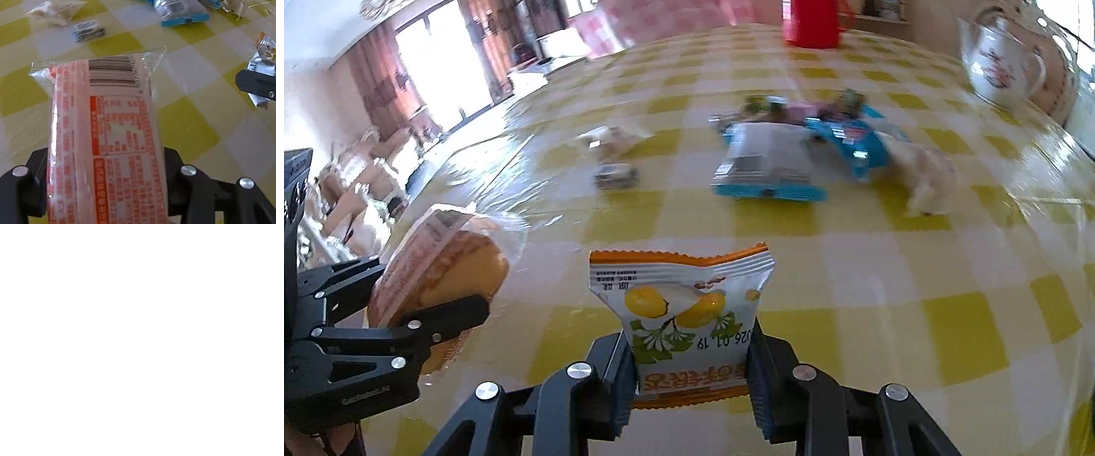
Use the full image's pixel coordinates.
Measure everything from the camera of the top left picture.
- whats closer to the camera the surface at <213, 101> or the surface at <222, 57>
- The surface at <213, 101>.
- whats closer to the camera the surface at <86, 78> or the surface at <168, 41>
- The surface at <86, 78>.
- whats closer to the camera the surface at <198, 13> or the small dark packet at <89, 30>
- The small dark packet at <89, 30>.
